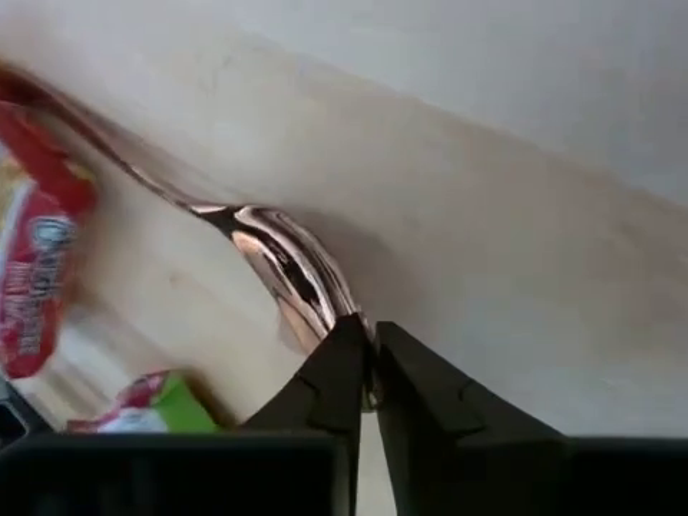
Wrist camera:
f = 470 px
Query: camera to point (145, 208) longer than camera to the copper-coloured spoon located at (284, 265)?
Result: yep
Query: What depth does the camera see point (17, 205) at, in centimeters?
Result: roughly 16.2 cm
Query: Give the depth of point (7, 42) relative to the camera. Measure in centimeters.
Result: roughly 17.5 cm
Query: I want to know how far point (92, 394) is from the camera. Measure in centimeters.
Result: roughly 27.4 cm
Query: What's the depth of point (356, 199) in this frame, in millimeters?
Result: roughly 116 mm
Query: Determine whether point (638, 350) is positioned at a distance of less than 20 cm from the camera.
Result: yep
